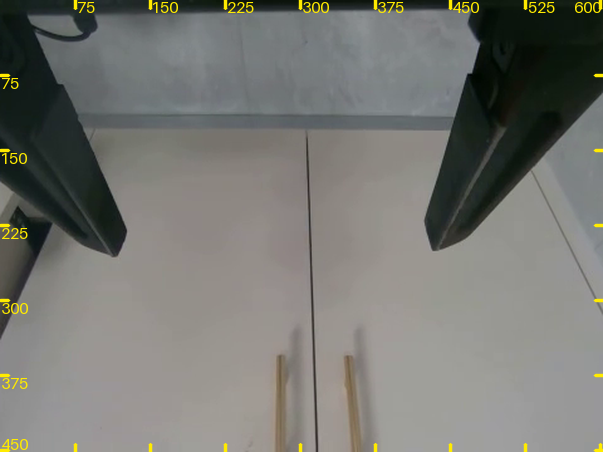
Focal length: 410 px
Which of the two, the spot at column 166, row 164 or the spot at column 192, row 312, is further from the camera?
spot at column 166, row 164

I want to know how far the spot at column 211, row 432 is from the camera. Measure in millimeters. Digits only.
469

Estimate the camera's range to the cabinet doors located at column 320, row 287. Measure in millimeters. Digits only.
584

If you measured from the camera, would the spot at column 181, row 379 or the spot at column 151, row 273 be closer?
spot at column 181, row 379

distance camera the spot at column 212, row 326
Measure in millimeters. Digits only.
547

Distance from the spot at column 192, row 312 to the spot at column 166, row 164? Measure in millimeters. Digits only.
303

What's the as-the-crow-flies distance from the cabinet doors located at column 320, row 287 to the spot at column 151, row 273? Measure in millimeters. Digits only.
247

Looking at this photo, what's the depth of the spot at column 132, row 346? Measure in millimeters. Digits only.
528

